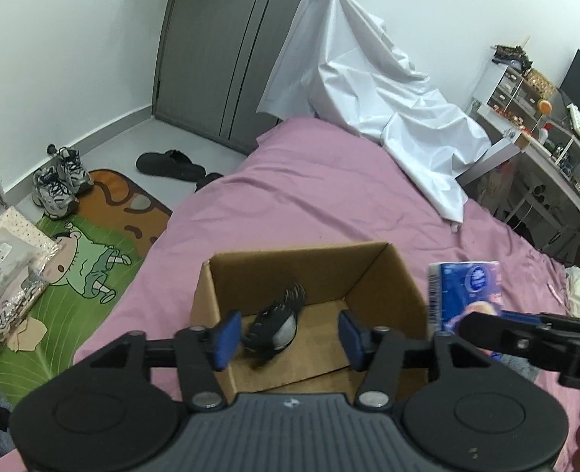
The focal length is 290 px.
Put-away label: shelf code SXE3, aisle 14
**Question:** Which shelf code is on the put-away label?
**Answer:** Shelf code SXE3

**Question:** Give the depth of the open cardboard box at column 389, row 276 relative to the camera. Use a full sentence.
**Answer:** The distance from the camera to the open cardboard box at column 389, row 276 is 0.233 m.

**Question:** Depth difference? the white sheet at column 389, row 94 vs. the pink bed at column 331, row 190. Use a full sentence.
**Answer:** Taking the pink bed at column 331, row 190 as the reference, the white sheet at column 389, row 94 is farther away by 0.272 m.

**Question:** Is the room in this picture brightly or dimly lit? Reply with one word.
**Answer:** Brightly

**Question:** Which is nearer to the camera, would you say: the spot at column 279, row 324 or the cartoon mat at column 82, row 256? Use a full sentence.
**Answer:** Between the spot at column 279, row 324 and the cartoon mat at column 82, row 256, the one that comes first in depth is the spot at column 279, row 324.

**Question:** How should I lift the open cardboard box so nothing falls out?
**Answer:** Keep it level, supporting the bottom

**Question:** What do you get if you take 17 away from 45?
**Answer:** 28

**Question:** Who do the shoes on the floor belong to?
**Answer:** The photo can't tell me who owns the shoes.

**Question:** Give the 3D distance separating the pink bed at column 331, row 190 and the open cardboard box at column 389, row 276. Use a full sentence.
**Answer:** The segment joining the pink bed at column 331, row 190 and the open cardboard box at column 389, row 276 has a length of 0.222 m.

